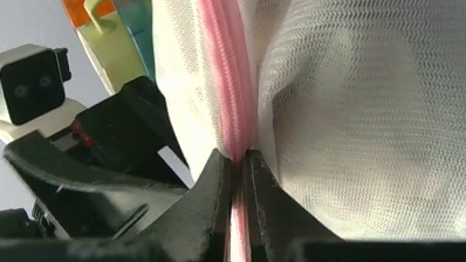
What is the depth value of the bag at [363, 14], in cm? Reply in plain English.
Somewhere near 11.4 centimetres.
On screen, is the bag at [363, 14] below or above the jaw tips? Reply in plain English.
The bag at [363, 14] appears above the jaw tips in the photo.
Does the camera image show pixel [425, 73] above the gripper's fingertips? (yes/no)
Yes.
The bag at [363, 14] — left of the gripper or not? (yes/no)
no
